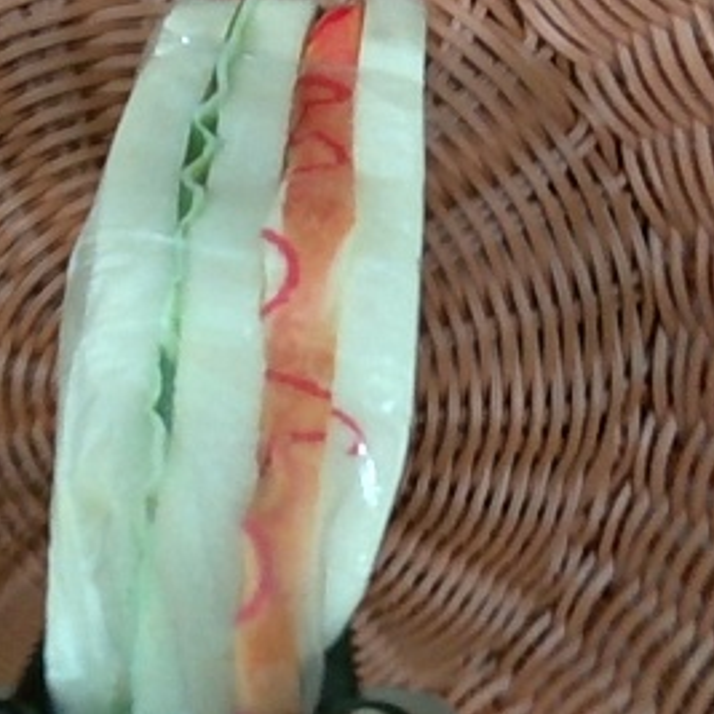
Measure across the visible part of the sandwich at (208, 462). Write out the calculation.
Actual span ≈ 4.5 cm
Opposite edges: (57, 454), (401, 473)
Span in pixels = √((401 − 57)² + (473 − 454)²) = 345 px
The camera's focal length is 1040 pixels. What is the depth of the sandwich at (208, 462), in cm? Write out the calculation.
Distance = focal length × actual span ÷ span in pixels = 1040 × 4.5 ÷ 345 = 13.6 cm
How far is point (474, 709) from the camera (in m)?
0.258
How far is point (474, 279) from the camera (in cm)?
22.9
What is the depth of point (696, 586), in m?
0.228
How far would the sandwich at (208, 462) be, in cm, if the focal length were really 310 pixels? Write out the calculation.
Distance = focal length × actual span ÷ span in pixels = 310 × 4.5 ÷ 345 = 4.0 cm
